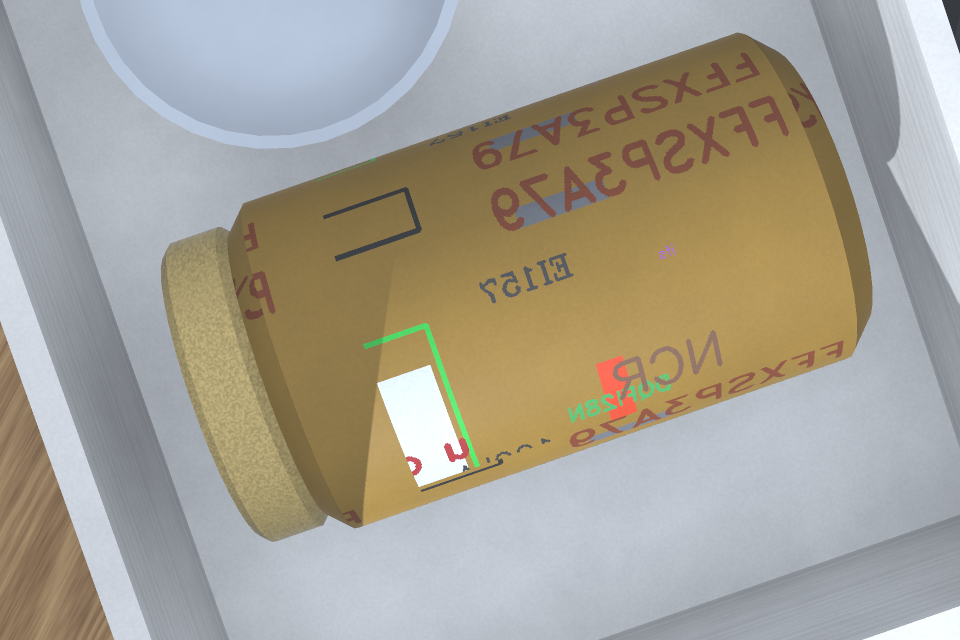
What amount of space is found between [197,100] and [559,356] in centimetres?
11.6

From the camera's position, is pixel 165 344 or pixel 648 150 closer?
pixel 648 150

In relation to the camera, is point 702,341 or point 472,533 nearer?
point 702,341

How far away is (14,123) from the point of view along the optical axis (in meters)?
0.37

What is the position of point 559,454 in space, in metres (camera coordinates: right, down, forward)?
(0.017, 0.029, 0.358)

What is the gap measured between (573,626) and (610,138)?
134 millimetres

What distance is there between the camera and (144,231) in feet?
1.33

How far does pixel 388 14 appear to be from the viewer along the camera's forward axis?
0.40m

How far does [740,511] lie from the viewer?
1.343 ft

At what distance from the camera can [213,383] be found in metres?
0.33

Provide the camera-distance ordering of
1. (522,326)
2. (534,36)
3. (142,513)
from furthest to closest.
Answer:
1. (534,36)
2. (142,513)
3. (522,326)

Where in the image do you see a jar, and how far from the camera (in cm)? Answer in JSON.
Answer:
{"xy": [520, 289], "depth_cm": 33.1}

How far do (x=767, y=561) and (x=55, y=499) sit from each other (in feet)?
0.58

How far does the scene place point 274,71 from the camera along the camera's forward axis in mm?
399

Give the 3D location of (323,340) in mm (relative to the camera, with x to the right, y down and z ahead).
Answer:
(-31, 4, 331)

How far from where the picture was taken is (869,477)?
40.9 centimetres

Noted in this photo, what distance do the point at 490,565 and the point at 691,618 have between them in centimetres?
5.1

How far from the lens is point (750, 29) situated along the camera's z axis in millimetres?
405
